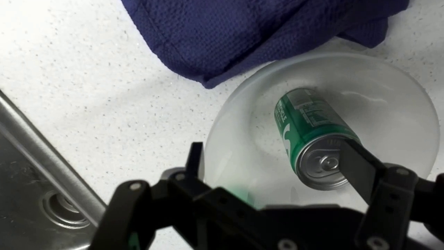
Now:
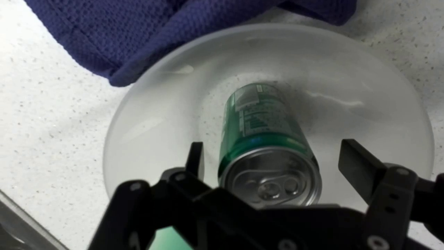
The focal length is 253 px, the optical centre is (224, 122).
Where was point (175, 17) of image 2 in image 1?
[269, 43]
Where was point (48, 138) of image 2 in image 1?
[126, 127]
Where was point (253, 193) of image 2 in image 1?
[318, 166]
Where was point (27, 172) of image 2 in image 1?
[102, 155]
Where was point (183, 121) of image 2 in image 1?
[240, 116]
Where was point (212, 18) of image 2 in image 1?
[297, 46]
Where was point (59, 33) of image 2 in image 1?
[154, 45]
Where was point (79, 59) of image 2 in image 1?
[171, 66]
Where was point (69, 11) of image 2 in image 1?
[164, 29]
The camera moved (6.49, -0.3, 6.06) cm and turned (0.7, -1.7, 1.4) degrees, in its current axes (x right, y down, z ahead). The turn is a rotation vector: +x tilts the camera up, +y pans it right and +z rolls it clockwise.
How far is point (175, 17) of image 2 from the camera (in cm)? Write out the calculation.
Same point in image 1: (269, 43)
Lens distortion: small
Corrected for the turn = (269, 43) rotated by (-0.7, 1.7, -1.4) degrees = (275, 45)
Parallax in x = 275 - 175 = 100 px
Pixels from centre = 275 - 224 = 51 px
Depth = (focal length * move right - pixels from centre * move ahead) / parallax = (253 * 6.49 - 51 * 6.06) / 100 = (1641.97 - 309.06) / 100 = 1332.91 / 100 = 13.3 cm
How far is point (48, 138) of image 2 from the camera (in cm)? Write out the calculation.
Same point in image 1: (126, 127)
Lens distortion: small
Corrected for the turn = (126, 127) rotated by (-0.7, 1.7, -1.4) degrees = (135, 132)
Parallax in x = 135 - 48 = 87 px
Pixels from centre = 135 - 224 = -89 px
Depth = (focal length * move right - pixels from centre * move ahead) / parallax = (253 * 6.49 - (-89) * 6.06) / 87 = (1641.97 - (-539.34)) / 87 = 2181.31 / 87 = 25.1 cm
